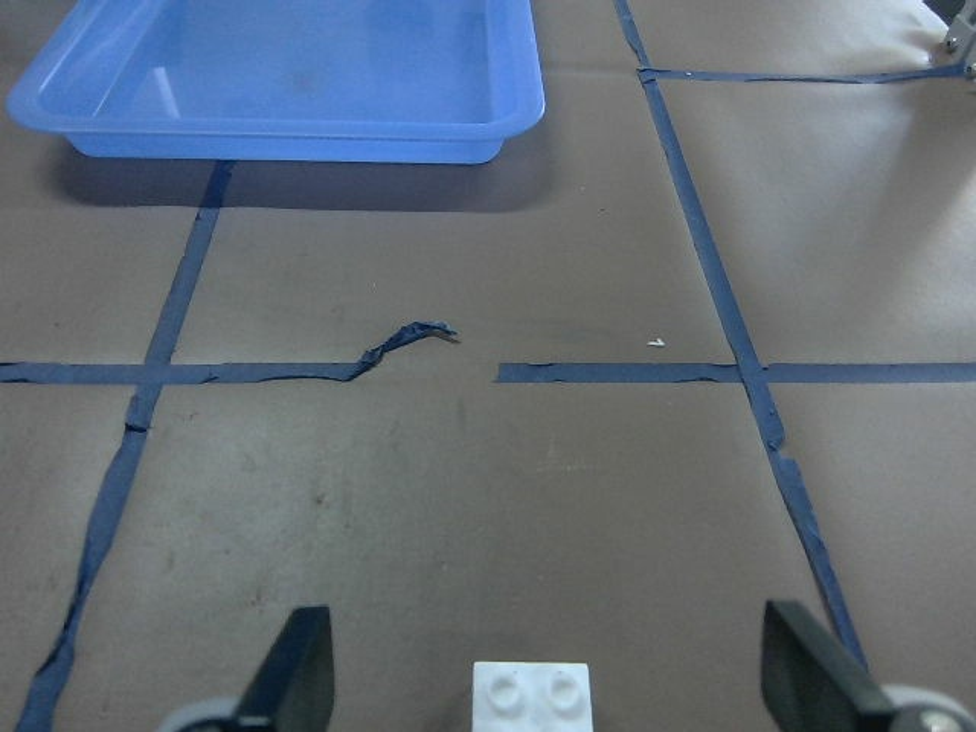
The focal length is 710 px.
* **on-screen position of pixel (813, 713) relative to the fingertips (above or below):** below
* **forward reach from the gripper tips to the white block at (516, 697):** 0.02 m
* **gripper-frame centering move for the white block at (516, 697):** left by 0.01 m / down by 0.03 m
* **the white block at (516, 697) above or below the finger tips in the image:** below
